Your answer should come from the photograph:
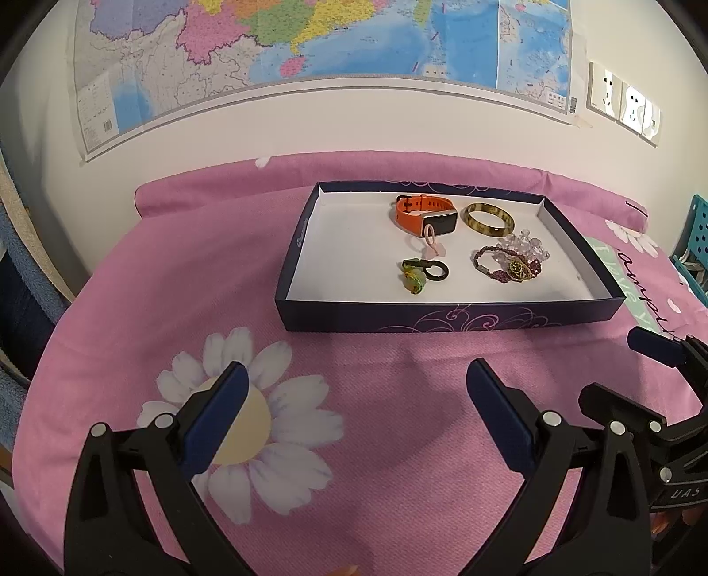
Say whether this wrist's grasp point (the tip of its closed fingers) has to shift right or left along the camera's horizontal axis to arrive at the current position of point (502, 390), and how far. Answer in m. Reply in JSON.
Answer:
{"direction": "right", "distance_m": 0.052}

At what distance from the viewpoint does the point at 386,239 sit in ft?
0.85

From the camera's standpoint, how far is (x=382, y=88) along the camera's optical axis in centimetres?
29.0

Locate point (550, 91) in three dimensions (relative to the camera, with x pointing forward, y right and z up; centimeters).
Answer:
(24.8, 29.1, 29.0)

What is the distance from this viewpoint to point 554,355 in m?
0.16

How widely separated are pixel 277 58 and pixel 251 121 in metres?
0.10

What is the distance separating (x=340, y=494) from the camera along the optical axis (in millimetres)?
109

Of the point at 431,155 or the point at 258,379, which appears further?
the point at 431,155

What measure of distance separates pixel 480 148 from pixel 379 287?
28.8cm

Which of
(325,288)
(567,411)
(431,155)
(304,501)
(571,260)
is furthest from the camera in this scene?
(431,155)

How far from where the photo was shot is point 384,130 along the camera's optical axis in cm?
33.2

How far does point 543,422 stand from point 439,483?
0.08 meters

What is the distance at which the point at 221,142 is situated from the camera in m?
0.34

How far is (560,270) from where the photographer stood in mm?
226

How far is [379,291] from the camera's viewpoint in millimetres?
211

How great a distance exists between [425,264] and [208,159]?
1.225 feet

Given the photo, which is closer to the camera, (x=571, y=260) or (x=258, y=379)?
(x=258, y=379)

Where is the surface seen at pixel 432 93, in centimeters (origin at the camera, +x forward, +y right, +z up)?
(28.8, 10.3, 25.7)

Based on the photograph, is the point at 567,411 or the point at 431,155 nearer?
the point at 567,411

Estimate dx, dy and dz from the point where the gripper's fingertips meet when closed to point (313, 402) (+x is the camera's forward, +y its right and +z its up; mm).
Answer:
(18, -25, -34)

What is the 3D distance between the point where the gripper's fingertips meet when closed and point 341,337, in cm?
5.3

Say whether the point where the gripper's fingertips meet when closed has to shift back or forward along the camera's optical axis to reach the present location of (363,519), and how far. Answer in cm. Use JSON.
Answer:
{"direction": "back", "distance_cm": 3.2}

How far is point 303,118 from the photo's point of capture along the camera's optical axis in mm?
322

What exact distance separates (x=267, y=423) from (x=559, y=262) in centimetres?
30.9

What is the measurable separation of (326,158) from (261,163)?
0.10 m

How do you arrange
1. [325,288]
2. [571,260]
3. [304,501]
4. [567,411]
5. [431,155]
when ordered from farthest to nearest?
[431,155] → [571,260] → [325,288] → [567,411] → [304,501]

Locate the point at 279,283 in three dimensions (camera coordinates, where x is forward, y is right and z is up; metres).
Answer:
(0.178, -0.051, 0.002)
